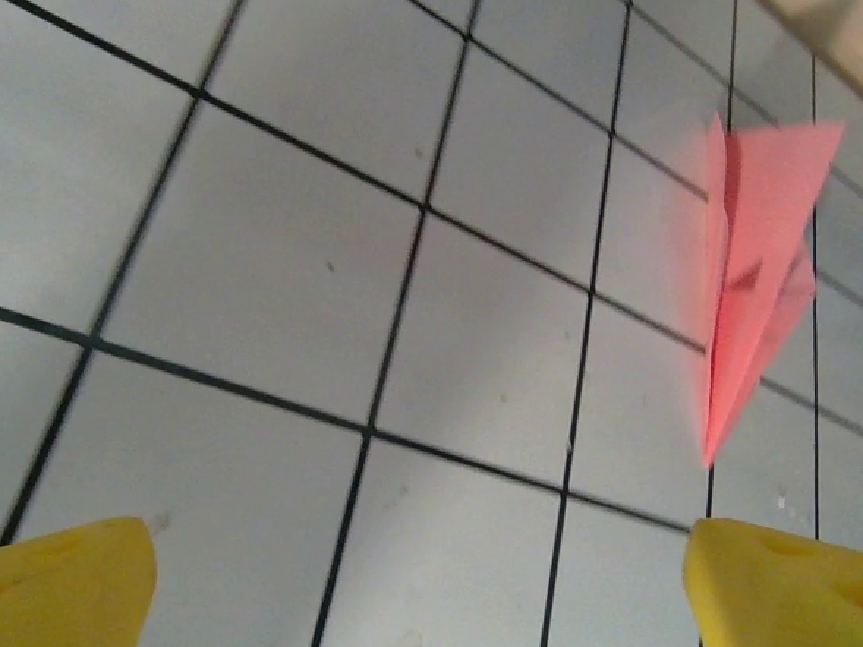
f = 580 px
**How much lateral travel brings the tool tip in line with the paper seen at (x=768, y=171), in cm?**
Right by 20.3 centimetres.

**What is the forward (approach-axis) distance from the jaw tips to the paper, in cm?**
26.8 centimetres.

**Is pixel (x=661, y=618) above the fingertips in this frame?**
No.

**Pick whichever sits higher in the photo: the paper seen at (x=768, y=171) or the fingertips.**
The paper seen at (x=768, y=171).

